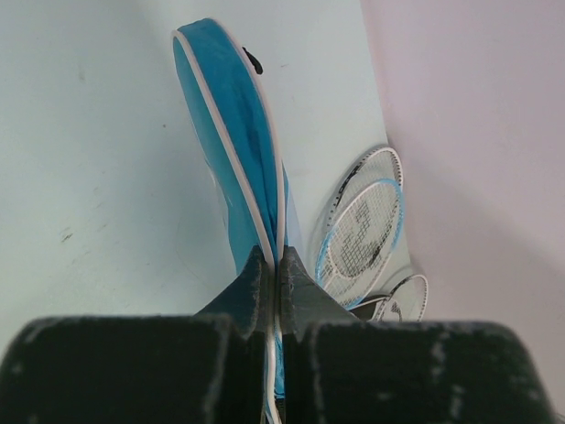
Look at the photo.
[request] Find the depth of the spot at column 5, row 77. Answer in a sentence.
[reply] The distance between the lens and the spot at column 5, row 77 is 24.2 cm.
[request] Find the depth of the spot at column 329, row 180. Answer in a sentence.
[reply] The distance between the lens and the spot at column 329, row 180 is 52.8 cm.
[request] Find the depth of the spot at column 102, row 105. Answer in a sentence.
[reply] The distance between the lens and the spot at column 102, row 105 is 28.9 cm.
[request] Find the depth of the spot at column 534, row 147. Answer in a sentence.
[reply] The distance between the lens and the spot at column 534, row 147 is 47.8 cm.
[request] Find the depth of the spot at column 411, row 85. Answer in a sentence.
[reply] The distance between the lens and the spot at column 411, row 85 is 53.3 cm.
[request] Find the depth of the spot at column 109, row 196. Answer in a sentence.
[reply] The distance between the lens and the spot at column 109, row 196 is 31.0 cm.
